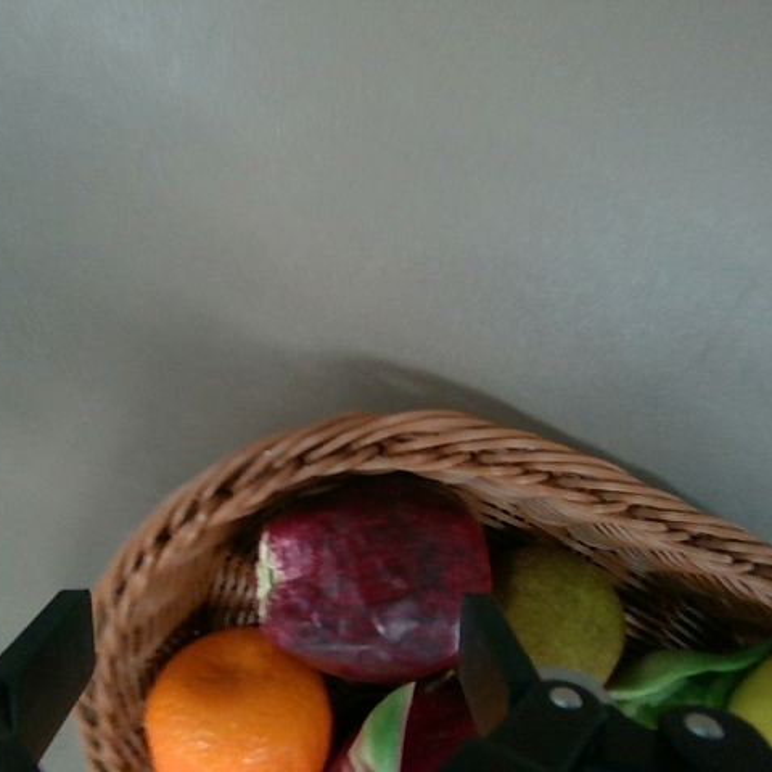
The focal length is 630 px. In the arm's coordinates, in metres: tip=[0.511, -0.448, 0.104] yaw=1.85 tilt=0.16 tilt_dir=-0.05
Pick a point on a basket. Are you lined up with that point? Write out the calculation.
Basket: at (702, 586)
Going straight down, the gripper lands at: (288, 565)
Error right in the picture ≈ 0.156 m
Error up in the picture ≈ -0.032 m
Picture right, in the arm's axes = (cos(yaw), sin(yaw)) = (cos(1.85), sin(1.85)) = (-0.276, 0.961)
Picture up, in the arm's axes = (-sin(yaw), cos(yaw)) = (-0.961, -0.276)
Move = error right * picture right + error up * picture up = 0.156 * (-0.276, 0.961) + (-0.032) * (-0.961, -0.276) = (-0.012, 0.159) m
Target = tip + move = (0.511, -0.448) + (-0.012, 0.159) = (0.499, -0.289) m
Distance to move = sqrt((-0.012)^2 + 0.159^2) = 0.159 m
Lined up (within 0.02 m)? 0.159 >= 0.02, so no
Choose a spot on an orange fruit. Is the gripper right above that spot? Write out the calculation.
Orange fruit: at (234, 706)
Going straight down, the gripper lands at: (288, 565)
Error right in the picture ≈ -0.022 m
Error up in the picture ≈ -0.061 m
Picture right, in the arm's axes = (cos(yaw), sin(yaw)) = (cos(1.85), sin(1.85)) = (-0.276, 0.961)
Picture up, in the arm's axes = (-sin(yaw), cos(yaw)) = (-0.961, -0.276)
Move = error right * picture right + error up * picture up = -0.022 * (-0.276, 0.961) + (-0.061) * (-0.961, -0.276) = (0.065, -0.004) m
Target = tip + move = (0.511, -0.448) + (0.065, -0.004) = (0.576, -0.452) m
Distance to move = sqrt(0.065^2 + (-0.004)^2) = 0.065 m
Lined up (within 0.02 m)? 0.065 >= 0.02, so no
